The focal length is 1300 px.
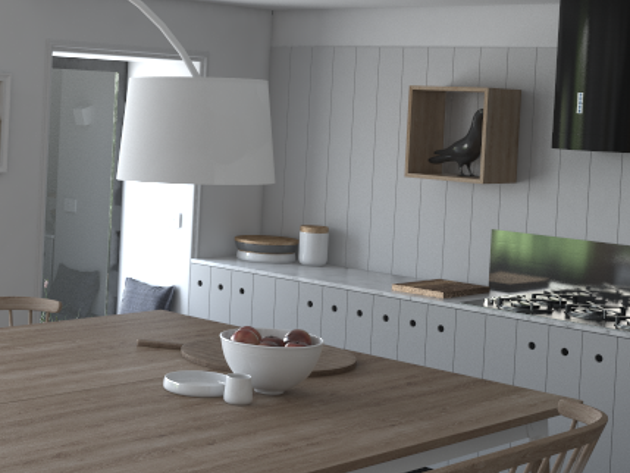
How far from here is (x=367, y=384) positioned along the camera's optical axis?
13.8 feet

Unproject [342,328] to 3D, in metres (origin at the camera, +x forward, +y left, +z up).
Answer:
(6.47, -0.13, -0.44)

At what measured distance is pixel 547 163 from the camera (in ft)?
20.9

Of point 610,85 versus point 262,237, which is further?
point 262,237

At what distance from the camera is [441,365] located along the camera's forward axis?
6127 mm

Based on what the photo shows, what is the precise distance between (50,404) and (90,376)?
0.40 m

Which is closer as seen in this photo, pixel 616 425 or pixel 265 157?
pixel 265 157

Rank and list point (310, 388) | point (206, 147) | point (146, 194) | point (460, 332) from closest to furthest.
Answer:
point (206, 147), point (310, 388), point (460, 332), point (146, 194)

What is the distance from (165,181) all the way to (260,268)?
3.44 meters

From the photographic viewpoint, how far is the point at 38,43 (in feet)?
20.1

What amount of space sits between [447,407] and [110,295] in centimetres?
383

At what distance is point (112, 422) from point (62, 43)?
317 cm

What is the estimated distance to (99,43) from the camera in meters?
6.41

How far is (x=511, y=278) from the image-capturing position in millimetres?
6532

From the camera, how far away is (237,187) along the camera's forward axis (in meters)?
7.33

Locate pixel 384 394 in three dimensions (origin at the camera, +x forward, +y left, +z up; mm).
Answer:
(4080, -205, -478)

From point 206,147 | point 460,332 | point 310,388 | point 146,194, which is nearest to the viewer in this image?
point 206,147

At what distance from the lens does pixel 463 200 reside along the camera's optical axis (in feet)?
21.9

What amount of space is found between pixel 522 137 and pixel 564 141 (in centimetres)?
60

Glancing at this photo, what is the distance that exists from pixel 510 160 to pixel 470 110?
0.37m

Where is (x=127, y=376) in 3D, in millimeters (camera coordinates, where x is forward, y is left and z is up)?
(4056, 585, -438)

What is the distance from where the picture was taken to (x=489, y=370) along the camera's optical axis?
597 centimetres
